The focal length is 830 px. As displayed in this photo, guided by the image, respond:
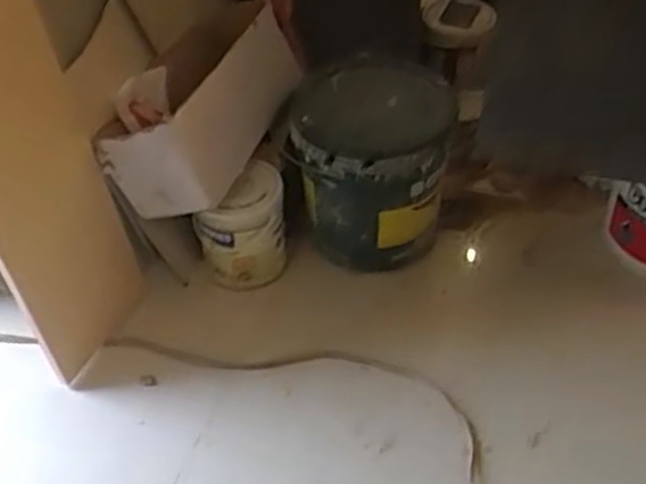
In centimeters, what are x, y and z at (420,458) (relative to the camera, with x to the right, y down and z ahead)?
(15.8, 35.4, 136.8)

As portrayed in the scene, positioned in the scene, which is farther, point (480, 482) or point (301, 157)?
point (301, 157)

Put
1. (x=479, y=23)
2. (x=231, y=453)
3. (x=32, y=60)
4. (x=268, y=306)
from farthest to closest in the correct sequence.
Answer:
1. (x=479, y=23)
2. (x=268, y=306)
3. (x=231, y=453)
4. (x=32, y=60)

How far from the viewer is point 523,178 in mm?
1741

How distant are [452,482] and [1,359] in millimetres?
838

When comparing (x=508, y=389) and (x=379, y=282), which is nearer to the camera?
(x=508, y=389)

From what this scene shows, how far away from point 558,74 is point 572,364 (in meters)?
0.557

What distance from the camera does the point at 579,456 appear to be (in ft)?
4.501

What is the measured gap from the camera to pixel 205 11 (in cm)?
170.8

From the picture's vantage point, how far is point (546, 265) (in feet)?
5.549

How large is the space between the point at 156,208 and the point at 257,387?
36.8cm

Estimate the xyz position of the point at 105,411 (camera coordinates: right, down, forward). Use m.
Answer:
(-0.378, 0.295, 1.436)

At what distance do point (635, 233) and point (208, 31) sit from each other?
0.931 metres

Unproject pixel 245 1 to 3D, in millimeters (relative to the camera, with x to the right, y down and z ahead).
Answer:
(-158, -489, 1692)

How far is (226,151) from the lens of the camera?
58.63 inches

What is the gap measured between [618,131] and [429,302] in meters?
0.473

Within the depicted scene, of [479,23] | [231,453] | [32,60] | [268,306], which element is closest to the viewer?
[32,60]

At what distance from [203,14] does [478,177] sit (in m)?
0.670

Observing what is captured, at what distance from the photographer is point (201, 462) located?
1.364 meters

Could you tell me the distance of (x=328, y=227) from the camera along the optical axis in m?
1.601

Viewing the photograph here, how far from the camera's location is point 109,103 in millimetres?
1486

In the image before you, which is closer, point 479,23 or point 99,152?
point 99,152

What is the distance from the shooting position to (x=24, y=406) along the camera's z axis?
4.797 feet
